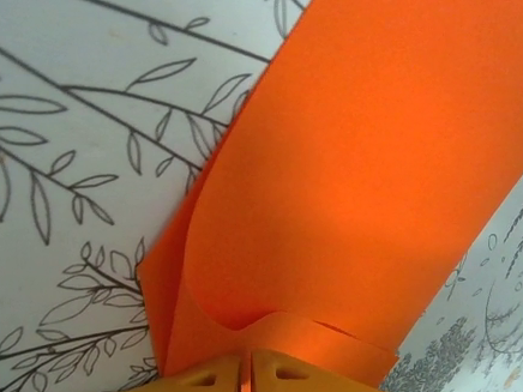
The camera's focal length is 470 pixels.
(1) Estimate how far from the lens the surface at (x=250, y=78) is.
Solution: 65mm
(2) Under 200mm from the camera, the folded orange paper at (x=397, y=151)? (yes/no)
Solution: yes
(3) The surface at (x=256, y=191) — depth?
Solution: 76mm
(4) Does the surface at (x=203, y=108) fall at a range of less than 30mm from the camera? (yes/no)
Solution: no
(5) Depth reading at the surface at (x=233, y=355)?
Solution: 88mm
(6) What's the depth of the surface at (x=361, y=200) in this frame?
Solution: 95mm
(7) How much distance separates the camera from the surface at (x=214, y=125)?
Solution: 65mm
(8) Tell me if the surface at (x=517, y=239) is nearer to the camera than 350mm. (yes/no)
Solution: yes
